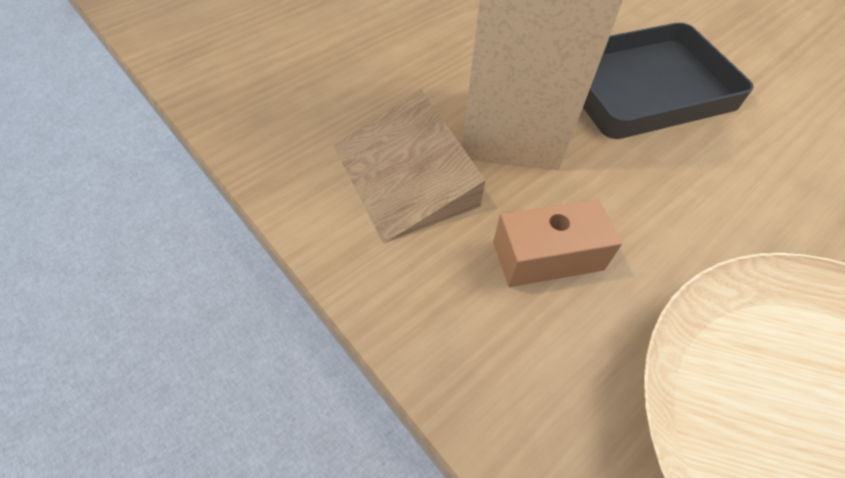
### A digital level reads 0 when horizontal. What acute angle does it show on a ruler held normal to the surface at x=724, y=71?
~0°.

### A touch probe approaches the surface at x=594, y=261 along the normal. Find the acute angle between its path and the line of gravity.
~90°.

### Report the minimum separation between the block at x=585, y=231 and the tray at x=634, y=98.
~9cm.

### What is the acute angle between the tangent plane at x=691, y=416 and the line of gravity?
~90°.

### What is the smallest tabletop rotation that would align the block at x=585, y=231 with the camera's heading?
~77°.

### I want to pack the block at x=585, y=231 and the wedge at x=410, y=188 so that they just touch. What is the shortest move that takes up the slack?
~3cm.

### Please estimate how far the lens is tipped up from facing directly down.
~34°.

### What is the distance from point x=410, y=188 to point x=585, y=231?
~12cm.

